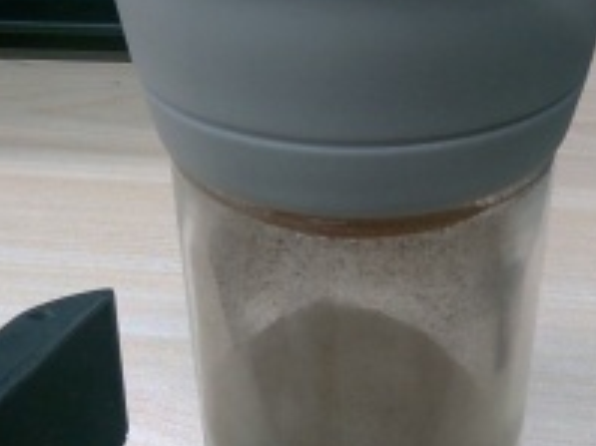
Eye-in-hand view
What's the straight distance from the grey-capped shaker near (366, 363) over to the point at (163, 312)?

9.5 cm

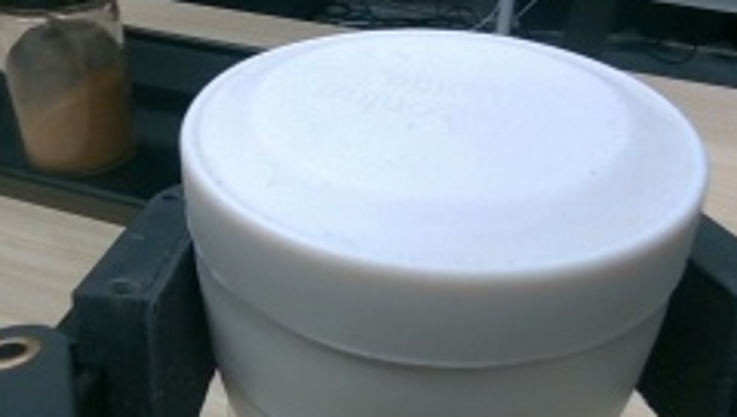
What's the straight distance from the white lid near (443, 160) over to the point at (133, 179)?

30.0 cm

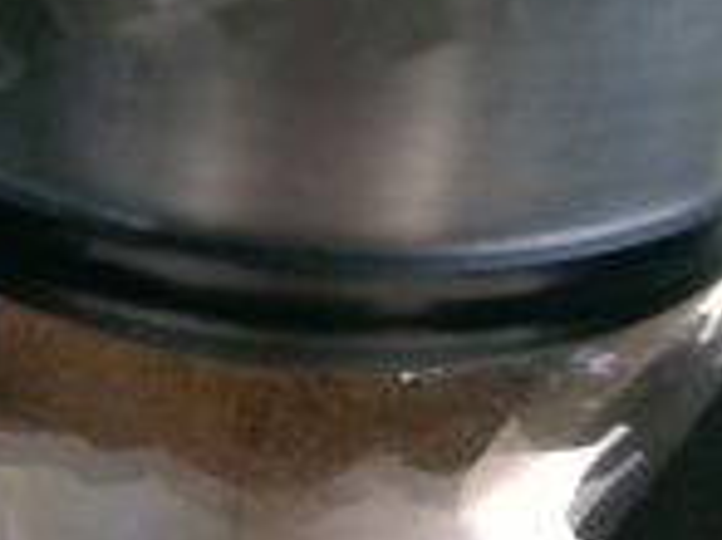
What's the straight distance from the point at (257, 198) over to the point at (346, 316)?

0.8 cm

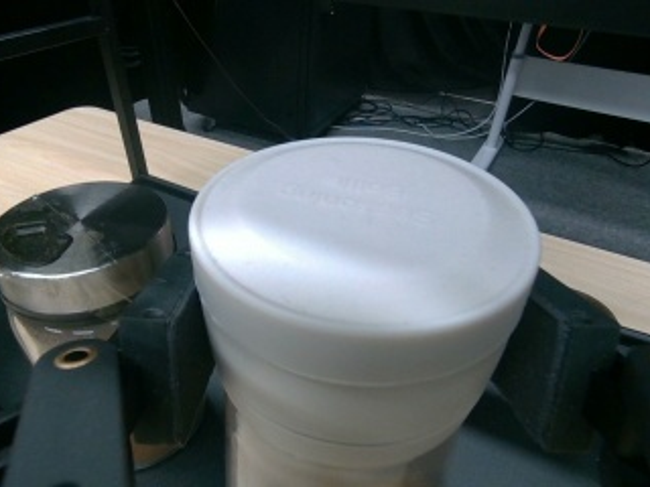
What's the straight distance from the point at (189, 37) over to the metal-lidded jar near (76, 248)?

183.1 cm

